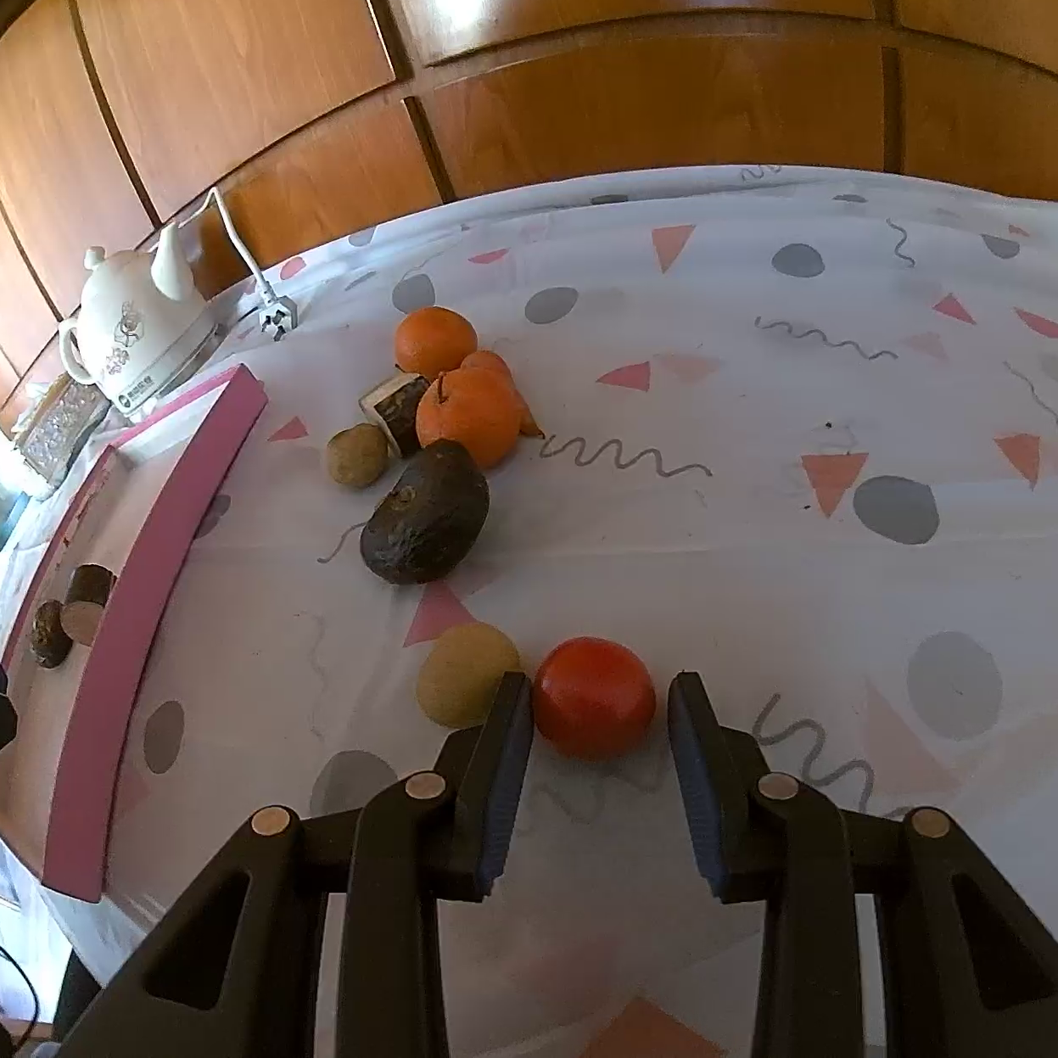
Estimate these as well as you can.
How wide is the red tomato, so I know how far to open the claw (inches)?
1.0 in
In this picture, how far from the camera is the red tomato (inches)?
4.2 in
